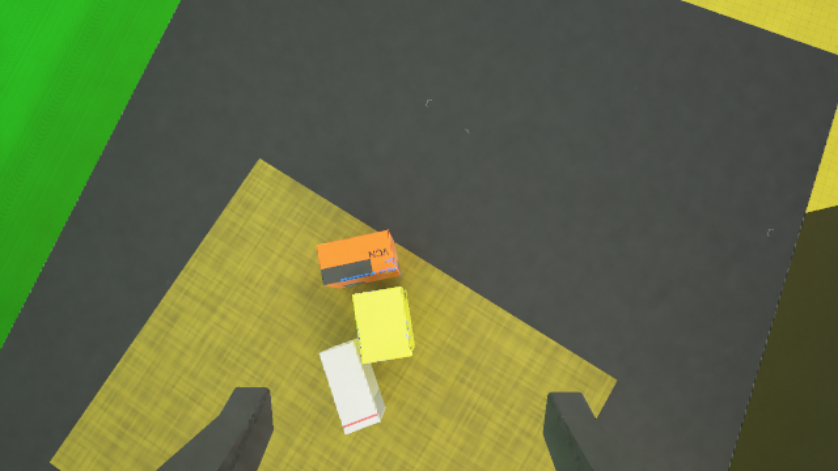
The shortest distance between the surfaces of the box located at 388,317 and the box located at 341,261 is 11mm.
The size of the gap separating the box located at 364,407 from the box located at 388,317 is 6mm.
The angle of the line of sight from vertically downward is 8 deg.
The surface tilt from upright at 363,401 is 89 deg.
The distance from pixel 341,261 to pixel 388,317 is 53mm.
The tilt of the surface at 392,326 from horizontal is 0 deg.
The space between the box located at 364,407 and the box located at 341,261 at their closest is 42mm.
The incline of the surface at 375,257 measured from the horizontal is 0 deg.
